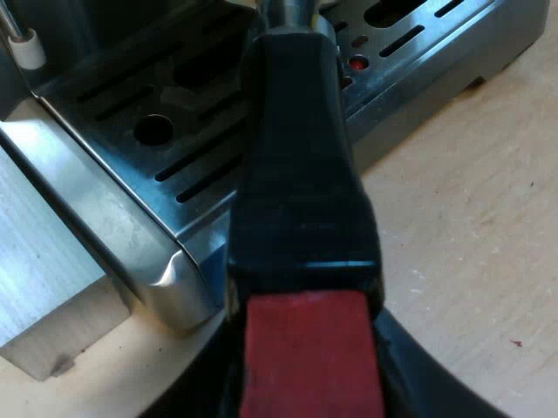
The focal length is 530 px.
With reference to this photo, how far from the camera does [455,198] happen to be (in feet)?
1.04

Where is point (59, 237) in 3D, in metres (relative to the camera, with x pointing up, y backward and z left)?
(-0.007, -0.234, 0.099)

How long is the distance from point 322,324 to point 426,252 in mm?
230

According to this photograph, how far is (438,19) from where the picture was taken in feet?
1.02

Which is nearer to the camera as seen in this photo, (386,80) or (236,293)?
(236,293)

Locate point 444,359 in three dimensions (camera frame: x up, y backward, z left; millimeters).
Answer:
(-69, -266, -79)

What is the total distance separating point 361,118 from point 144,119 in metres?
0.11

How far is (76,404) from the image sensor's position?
0.25m

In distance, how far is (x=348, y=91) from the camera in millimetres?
281

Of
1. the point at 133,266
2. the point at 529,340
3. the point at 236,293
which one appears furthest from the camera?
the point at 529,340

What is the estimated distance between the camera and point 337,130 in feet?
0.34

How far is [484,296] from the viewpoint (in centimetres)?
28.5

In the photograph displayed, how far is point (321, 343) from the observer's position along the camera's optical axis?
0.255ft

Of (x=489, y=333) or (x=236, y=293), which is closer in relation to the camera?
(x=236, y=293)

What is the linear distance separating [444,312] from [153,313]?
0.15 metres

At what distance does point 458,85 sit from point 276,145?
25.7cm

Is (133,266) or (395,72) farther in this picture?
(395,72)

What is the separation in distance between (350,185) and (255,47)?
50 mm

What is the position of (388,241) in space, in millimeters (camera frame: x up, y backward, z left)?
(-11, -299, -58)

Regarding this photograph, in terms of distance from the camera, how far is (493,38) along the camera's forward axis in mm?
321

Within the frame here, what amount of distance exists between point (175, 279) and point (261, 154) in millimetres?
141

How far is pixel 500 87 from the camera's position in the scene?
14.39 inches

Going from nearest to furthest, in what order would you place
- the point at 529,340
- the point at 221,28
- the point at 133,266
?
the point at 133,266, the point at 529,340, the point at 221,28
